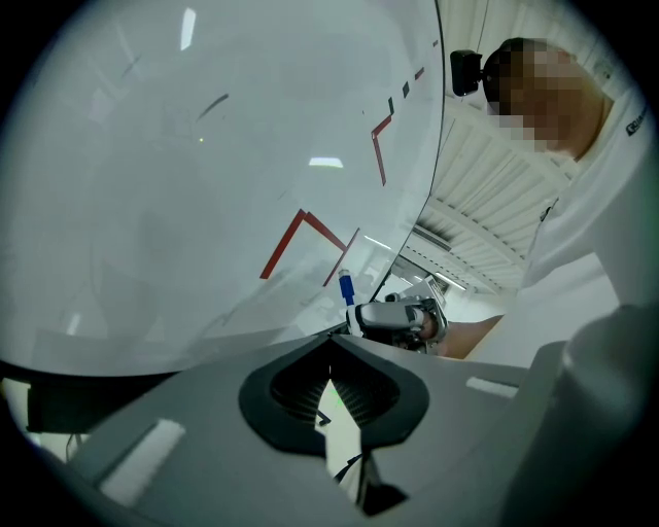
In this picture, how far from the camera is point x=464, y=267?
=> about 3397 mm
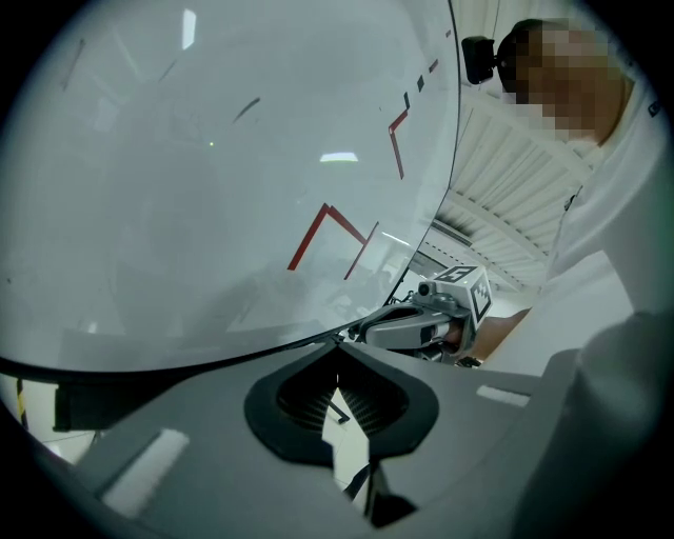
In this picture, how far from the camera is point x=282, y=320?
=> about 206 mm
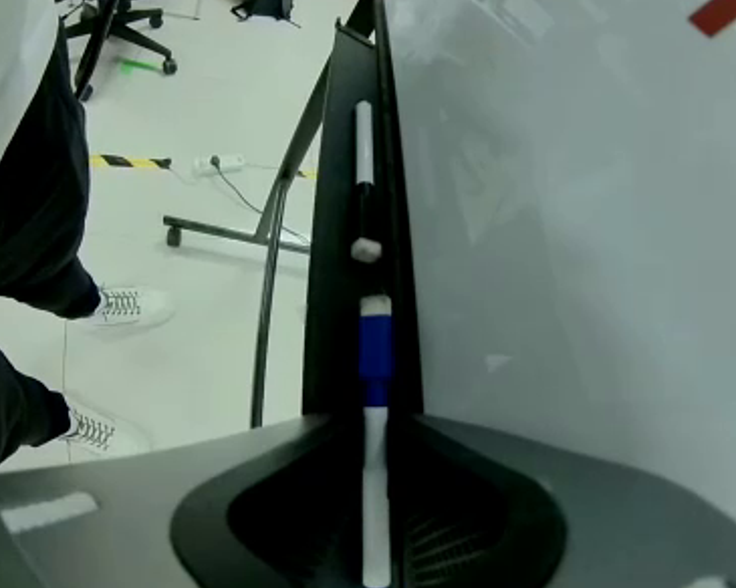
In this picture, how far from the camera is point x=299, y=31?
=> about 1410 mm
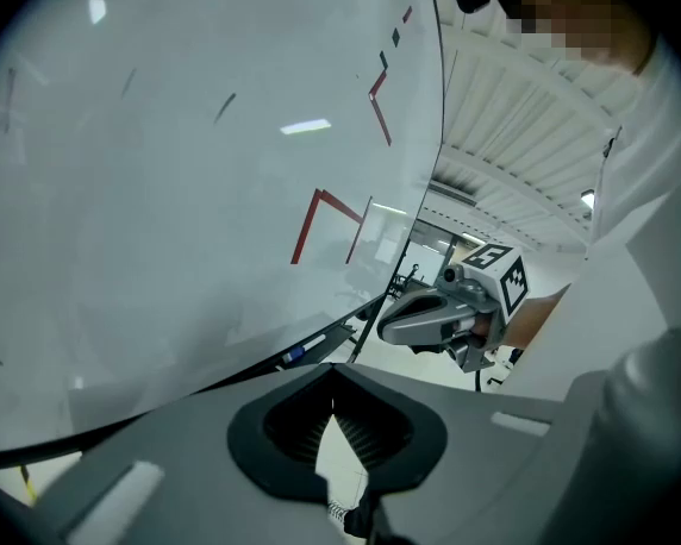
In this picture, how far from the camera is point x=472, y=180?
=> about 2544 mm
